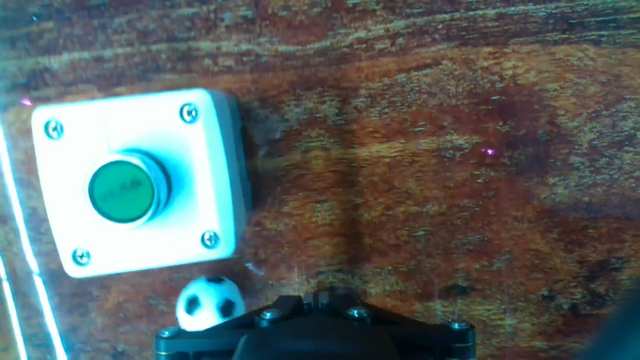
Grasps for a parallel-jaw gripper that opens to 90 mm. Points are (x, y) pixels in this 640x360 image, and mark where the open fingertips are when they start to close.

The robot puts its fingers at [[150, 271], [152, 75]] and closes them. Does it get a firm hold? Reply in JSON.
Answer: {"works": true}

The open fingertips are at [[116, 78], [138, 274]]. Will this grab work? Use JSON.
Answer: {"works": true}

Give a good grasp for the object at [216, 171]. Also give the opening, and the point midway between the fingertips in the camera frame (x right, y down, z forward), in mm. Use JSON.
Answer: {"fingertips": [[123, 79], [160, 271]], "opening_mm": 87, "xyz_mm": [-79, 1, 200]}

